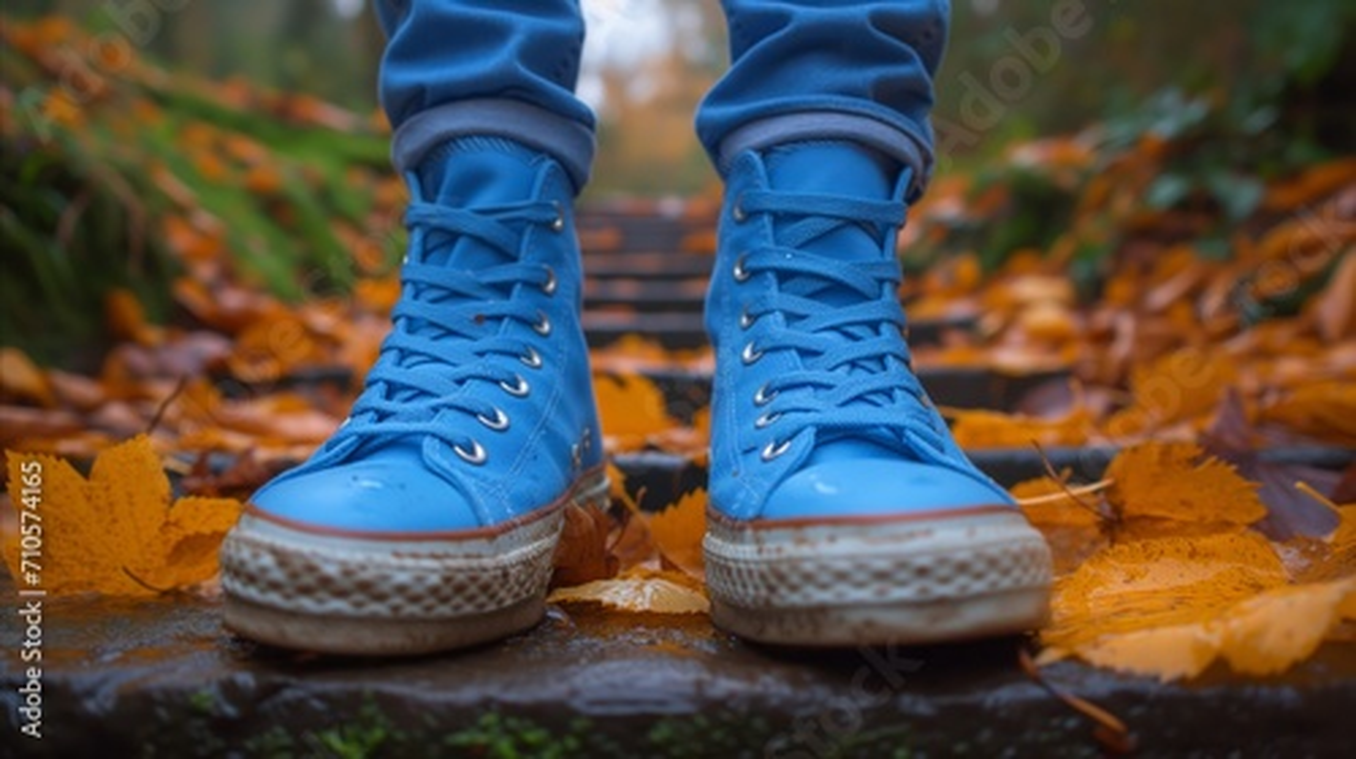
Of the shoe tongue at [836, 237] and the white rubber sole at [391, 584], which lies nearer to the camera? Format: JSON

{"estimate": "white rubber sole"}

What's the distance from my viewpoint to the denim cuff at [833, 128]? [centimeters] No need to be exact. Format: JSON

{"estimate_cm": 57}

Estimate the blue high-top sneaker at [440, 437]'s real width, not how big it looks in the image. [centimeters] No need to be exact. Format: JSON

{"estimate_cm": 9}

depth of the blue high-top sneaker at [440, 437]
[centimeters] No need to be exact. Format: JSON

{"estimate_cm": 52}

